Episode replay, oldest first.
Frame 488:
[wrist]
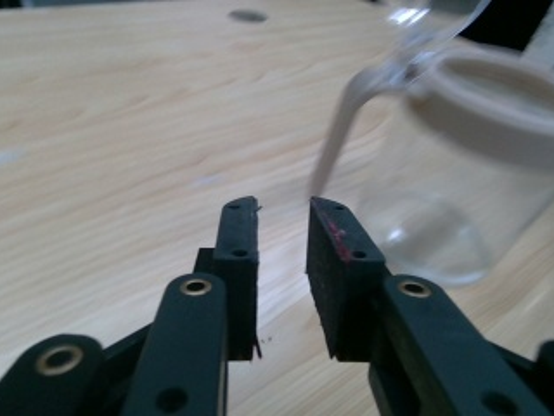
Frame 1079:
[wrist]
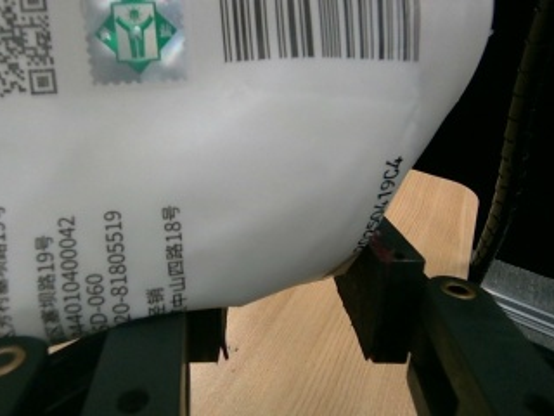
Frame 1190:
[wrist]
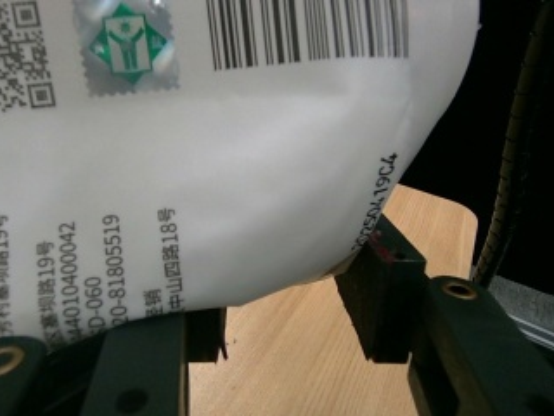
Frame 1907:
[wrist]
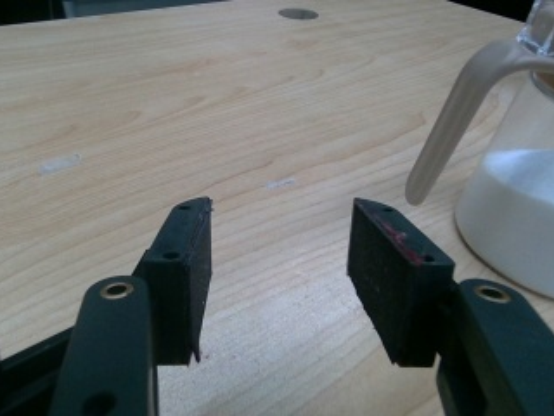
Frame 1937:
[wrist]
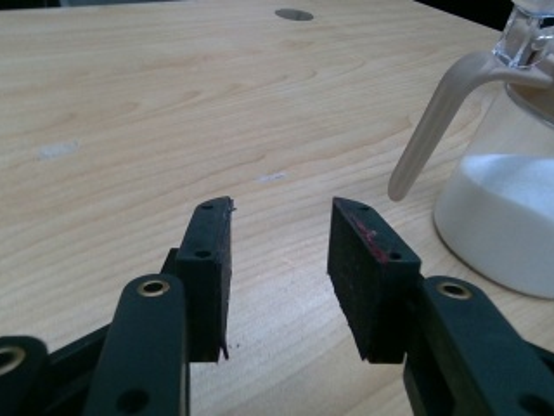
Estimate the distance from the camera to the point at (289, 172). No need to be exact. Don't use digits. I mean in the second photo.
Six centimetres.
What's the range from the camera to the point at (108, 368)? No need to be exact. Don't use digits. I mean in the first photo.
Six centimetres.
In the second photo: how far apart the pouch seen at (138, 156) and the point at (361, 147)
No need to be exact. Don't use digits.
Four centimetres.
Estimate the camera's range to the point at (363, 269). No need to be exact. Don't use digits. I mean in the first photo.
Eight centimetres.
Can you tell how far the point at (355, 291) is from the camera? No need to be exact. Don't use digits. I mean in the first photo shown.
Eight centimetres.
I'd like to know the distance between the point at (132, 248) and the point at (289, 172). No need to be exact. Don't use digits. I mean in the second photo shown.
Three centimetres.
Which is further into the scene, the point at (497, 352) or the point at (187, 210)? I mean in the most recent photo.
The point at (187, 210).
